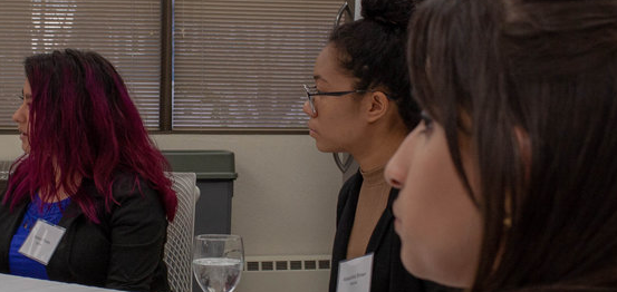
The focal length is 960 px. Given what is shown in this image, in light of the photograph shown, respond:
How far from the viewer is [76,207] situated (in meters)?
2.37

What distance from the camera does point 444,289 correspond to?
5.57 ft

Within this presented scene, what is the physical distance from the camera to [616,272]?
61 centimetres

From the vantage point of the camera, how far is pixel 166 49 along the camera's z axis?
16.1 feet

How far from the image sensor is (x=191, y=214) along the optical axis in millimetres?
2728

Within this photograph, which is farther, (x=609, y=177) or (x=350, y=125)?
(x=350, y=125)

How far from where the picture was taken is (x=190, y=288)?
272 centimetres

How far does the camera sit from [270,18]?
503 centimetres

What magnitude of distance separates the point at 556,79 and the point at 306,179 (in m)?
4.41

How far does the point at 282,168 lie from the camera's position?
4979 millimetres

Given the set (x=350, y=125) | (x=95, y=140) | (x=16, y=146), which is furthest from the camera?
(x=16, y=146)

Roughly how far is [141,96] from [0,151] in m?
0.76

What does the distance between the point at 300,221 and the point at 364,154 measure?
297 centimetres

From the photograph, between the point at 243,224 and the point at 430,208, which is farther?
the point at 243,224

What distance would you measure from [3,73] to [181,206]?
2.37 metres

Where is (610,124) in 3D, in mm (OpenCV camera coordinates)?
(182, -13, 605)

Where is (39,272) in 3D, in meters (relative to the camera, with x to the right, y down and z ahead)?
(-0.69, 0.32, 2.40)

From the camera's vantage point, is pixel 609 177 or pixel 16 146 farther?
pixel 16 146

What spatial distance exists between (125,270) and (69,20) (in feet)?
8.98

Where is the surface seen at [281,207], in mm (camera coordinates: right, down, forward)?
(-141, 322, 4987)

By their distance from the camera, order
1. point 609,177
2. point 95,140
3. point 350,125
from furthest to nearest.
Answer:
point 95,140 → point 350,125 → point 609,177

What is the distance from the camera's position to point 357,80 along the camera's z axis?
2065 mm

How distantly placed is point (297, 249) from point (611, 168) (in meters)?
4.44
